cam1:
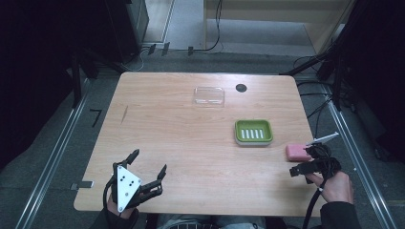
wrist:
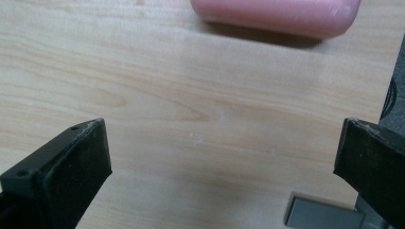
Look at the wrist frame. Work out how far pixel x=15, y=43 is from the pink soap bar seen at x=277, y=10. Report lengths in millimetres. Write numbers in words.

one hundred fifty-three millimetres

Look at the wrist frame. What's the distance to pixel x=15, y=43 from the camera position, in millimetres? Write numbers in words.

one hundred forty-four millimetres

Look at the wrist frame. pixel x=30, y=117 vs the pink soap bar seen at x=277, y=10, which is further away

pixel x=30, y=117

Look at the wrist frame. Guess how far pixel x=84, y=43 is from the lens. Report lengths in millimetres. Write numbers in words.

one hundred forty millimetres

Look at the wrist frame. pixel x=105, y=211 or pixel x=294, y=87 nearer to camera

pixel x=294, y=87

